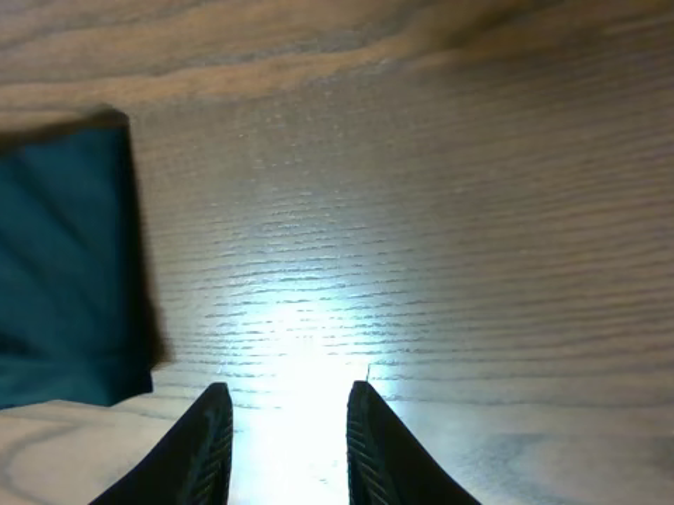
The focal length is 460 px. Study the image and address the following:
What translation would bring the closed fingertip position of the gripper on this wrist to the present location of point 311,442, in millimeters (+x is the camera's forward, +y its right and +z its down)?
(162, -5, 73)

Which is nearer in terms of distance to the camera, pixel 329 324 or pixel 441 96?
pixel 441 96

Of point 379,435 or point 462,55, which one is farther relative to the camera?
point 462,55

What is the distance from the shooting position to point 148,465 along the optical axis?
59 millimetres

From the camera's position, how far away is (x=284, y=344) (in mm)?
244

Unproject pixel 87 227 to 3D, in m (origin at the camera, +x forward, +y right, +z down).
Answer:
(0.241, -0.139, -0.014)

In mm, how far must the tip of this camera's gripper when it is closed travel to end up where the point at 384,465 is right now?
35

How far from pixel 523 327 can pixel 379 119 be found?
0.118 metres

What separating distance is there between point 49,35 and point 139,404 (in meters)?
0.215

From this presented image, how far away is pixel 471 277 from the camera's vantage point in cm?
22.1

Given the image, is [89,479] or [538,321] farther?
[89,479]

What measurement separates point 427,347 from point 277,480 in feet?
0.405

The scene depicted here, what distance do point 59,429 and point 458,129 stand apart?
0.304 meters

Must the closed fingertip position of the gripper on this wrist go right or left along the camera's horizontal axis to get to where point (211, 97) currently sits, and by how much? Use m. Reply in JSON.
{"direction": "left", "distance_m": 0.052}

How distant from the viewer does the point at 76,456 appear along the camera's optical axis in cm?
28.8

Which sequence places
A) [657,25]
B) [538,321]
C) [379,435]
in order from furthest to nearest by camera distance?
[538,321], [657,25], [379,435]

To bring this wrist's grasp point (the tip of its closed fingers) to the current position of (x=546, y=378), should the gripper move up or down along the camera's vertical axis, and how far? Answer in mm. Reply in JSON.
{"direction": "down", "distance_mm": 25}

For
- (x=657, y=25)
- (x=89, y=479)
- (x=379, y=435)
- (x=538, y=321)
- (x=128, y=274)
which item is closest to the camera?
(x=379, y=435)

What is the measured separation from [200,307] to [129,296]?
42 mm

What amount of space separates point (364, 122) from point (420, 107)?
2.5 centimetres

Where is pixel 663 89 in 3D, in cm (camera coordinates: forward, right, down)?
(19.2, 12.8, -6.5)

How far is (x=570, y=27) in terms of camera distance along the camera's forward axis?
191 millimetres

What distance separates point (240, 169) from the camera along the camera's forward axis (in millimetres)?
225

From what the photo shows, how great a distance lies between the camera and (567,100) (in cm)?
19.8

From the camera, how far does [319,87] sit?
0.691 ft

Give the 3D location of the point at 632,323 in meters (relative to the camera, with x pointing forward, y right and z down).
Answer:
(0.216, 0.131, 0.032)

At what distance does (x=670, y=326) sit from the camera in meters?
0.214
